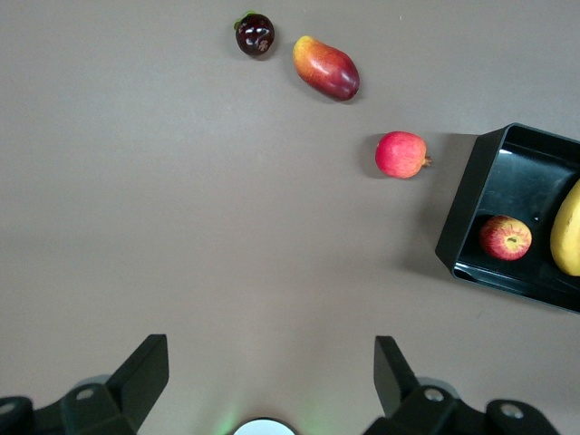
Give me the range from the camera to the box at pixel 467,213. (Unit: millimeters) The depth of the box at pixel 467,213 is 538 mm.
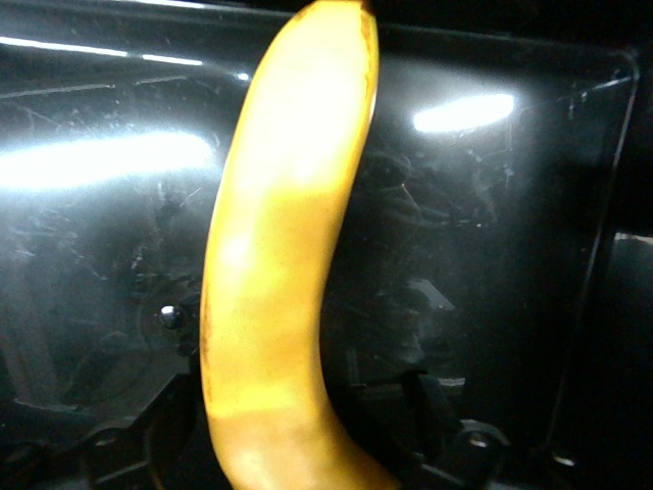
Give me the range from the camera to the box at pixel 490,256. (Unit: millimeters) The depth of the box at pixel 490,256 is 139 mm.
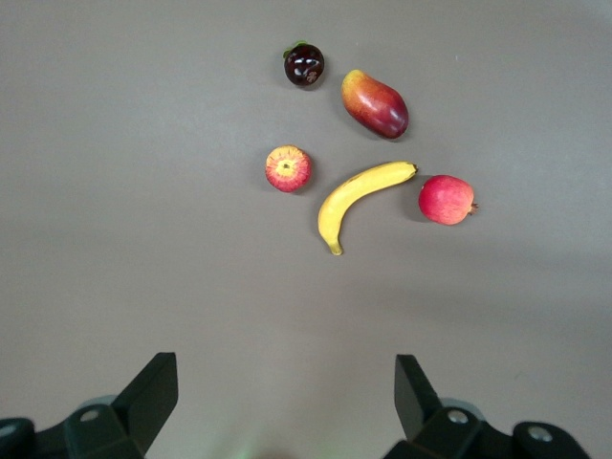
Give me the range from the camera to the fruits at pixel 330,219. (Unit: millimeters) The depth of the fruits at pixel 330,219 is 590 mm.
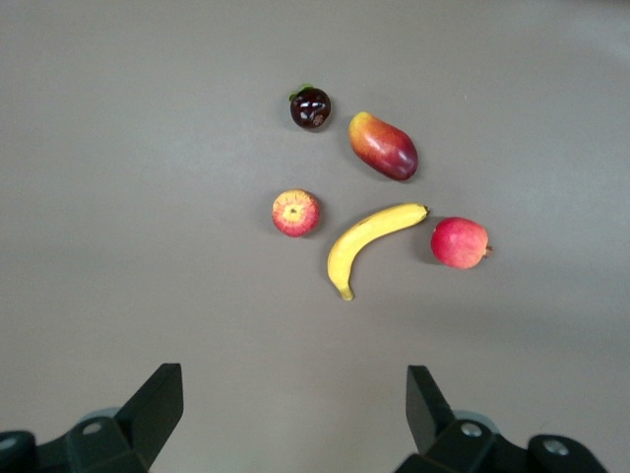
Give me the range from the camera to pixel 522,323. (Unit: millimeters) The depth of pixel 522,323 is 603 mm.
